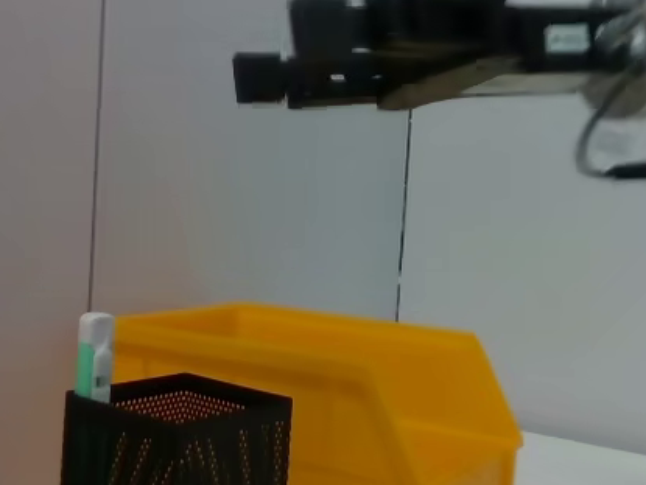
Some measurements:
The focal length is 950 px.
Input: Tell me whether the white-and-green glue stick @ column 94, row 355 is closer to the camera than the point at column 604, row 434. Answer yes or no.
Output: yes
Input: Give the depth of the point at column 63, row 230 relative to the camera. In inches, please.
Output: 22.1 inches
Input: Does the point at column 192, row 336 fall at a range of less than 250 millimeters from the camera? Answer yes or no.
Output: no
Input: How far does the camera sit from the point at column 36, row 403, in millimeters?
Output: 556 millimeters
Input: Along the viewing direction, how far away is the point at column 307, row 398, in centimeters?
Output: 48.7 centimeters
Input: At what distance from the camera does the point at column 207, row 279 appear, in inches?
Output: 26.5 inches
